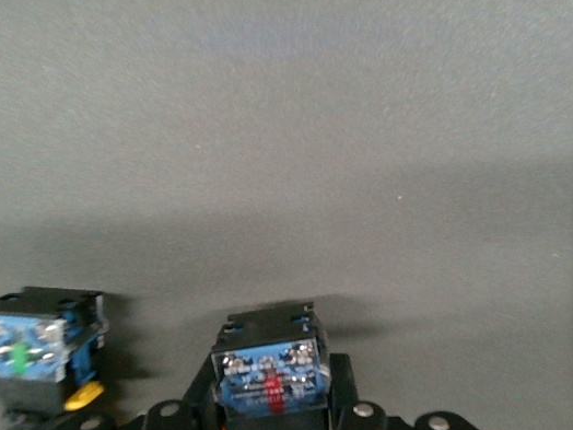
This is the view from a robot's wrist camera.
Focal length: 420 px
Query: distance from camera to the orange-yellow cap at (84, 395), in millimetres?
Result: approx. 158mm
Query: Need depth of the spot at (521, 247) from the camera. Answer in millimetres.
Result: approx. 158mm
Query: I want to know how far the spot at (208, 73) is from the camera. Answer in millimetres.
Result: approx. 154mm
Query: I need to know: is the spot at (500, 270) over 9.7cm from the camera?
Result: yes
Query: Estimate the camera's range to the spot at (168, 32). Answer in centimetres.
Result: approx. 15.2cm
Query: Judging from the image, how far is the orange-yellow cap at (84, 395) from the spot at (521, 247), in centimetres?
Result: approx. 17.5cm
